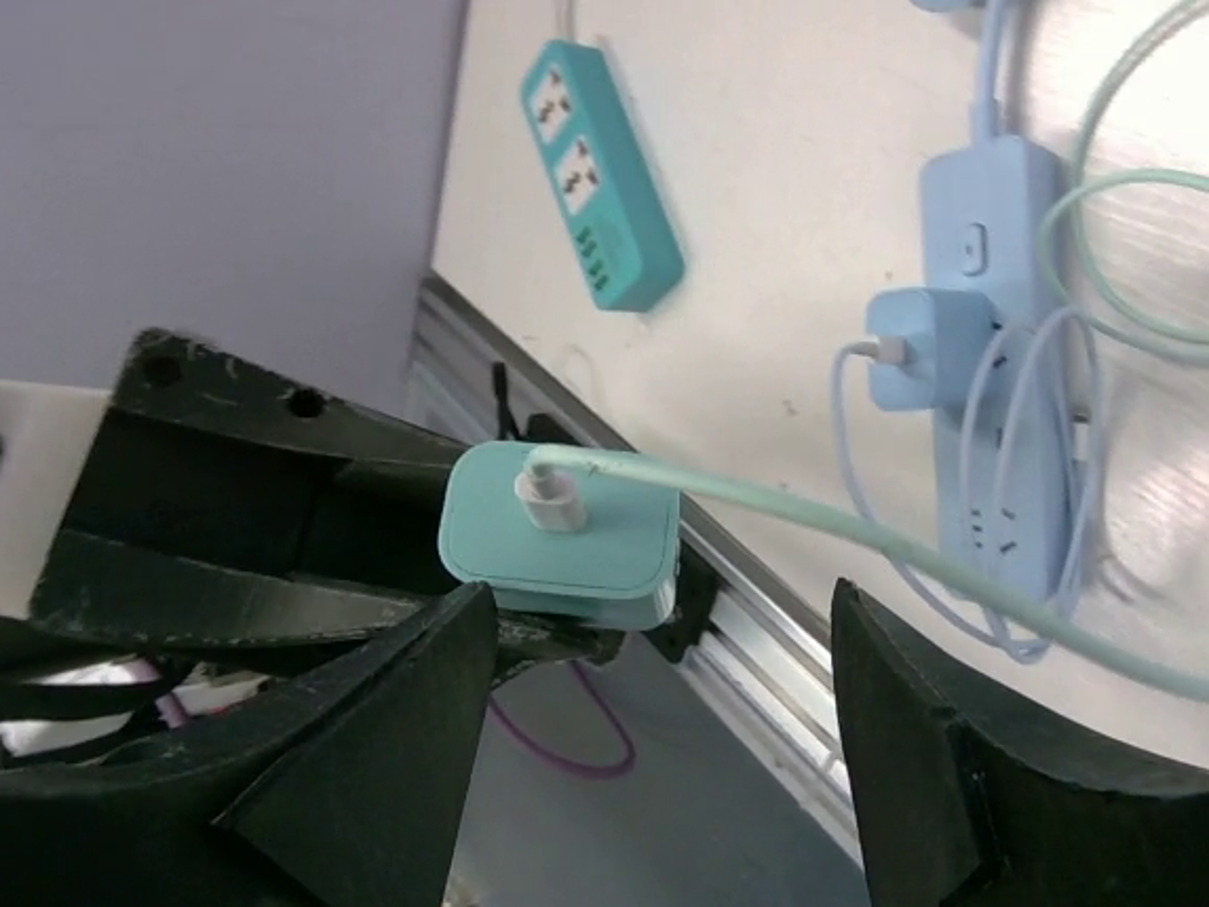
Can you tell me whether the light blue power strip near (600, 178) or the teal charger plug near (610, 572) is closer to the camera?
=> The teal charger plug.
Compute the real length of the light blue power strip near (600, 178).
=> 0.16 m.
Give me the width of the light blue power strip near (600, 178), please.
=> 0.06 m.
